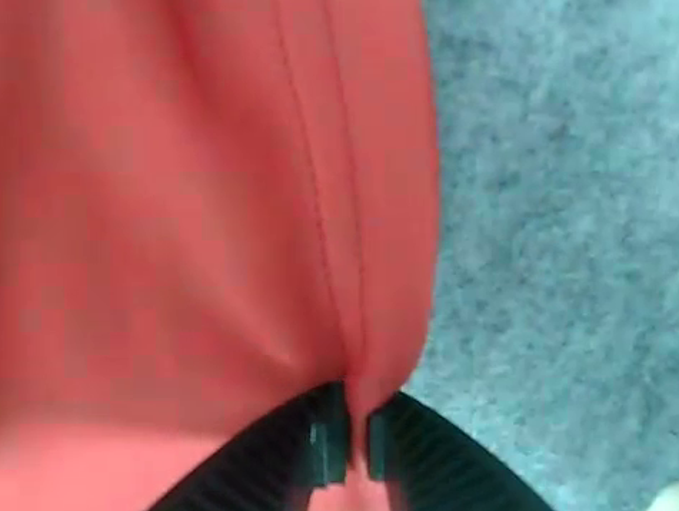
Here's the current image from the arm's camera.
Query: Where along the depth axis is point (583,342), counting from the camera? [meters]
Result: approximately 0.127 m
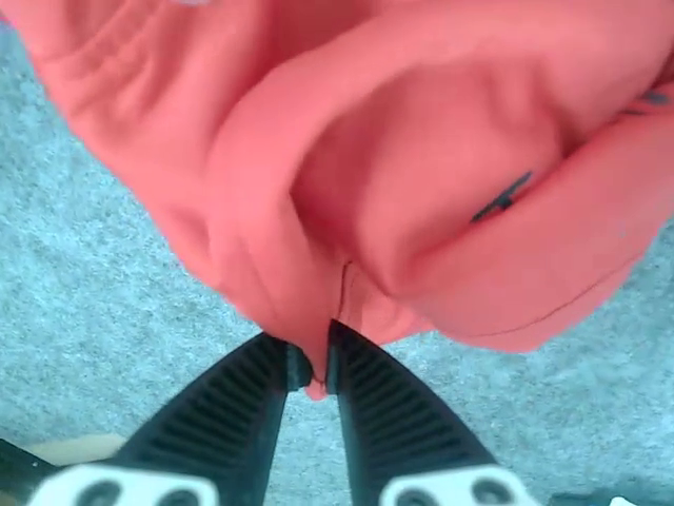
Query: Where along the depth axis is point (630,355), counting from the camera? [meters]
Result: approximately 0.192 m
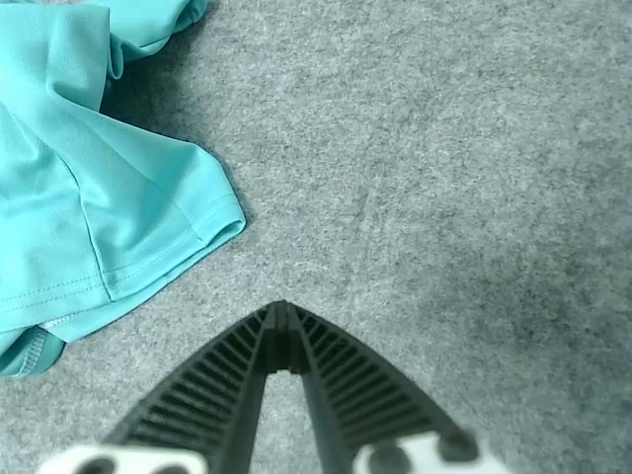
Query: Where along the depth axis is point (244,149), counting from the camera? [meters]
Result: approximately 0.259 m
